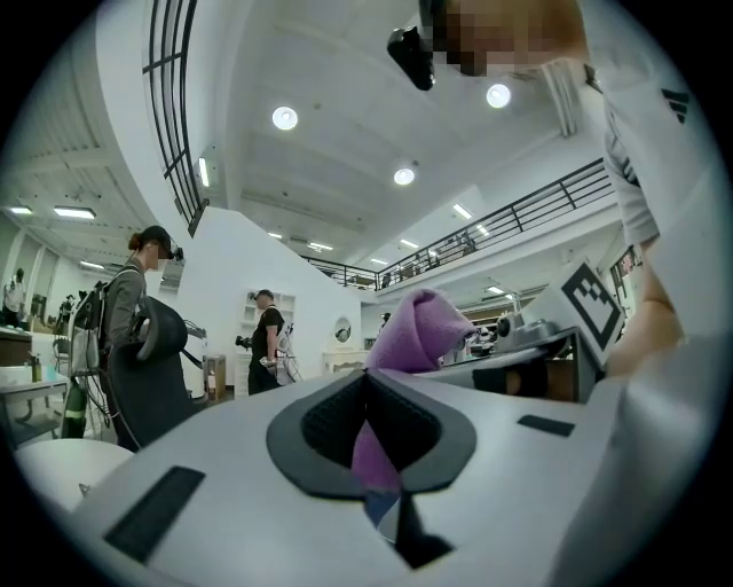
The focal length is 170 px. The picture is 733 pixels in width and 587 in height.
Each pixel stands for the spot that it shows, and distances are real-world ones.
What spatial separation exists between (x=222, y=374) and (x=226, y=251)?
6.718 ft

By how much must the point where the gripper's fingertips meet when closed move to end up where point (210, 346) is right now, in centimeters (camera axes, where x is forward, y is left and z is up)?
(197.5, 240.8, -85.6)

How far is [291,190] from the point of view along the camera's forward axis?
477.6 centimetres

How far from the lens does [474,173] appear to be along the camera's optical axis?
360.0 centimetres

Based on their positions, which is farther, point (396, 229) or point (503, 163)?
point (396, 229)

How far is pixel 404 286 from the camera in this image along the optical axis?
4927mm

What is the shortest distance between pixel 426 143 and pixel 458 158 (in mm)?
907

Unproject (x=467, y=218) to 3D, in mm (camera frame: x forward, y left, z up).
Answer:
(5422, -3736, 2535)

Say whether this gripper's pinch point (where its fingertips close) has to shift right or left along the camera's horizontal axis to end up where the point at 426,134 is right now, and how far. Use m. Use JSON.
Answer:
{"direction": "right", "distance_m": 1.441}

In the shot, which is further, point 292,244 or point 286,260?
point 292,244

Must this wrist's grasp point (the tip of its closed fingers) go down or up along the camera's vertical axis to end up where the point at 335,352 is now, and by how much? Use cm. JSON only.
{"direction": "down", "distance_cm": 110.9}

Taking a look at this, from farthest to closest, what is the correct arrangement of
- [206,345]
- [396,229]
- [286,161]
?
1. [396,229]
2. [286,161]
3. [206,345]

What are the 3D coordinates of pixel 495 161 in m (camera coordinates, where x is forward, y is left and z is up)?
(3.064, -3.250, 3.166)

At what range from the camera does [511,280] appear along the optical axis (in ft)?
12.481

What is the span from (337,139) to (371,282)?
4.576 meters

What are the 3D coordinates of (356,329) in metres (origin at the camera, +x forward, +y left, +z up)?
(3.723, 0.163, -0.902)

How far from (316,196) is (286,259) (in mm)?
3051

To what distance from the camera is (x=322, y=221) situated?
6.154m

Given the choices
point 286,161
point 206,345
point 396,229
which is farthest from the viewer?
point 396,229

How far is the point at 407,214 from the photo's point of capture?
550.4 cm

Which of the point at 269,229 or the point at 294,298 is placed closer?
the point at 294,298

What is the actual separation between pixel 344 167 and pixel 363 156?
0.638 m

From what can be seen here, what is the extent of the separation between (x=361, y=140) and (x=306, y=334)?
4.505 m

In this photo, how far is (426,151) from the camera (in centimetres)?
346.9

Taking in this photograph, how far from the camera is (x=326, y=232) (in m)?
6.696

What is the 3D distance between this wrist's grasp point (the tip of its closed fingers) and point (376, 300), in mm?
5843

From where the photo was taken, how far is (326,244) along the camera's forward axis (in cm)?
746.1
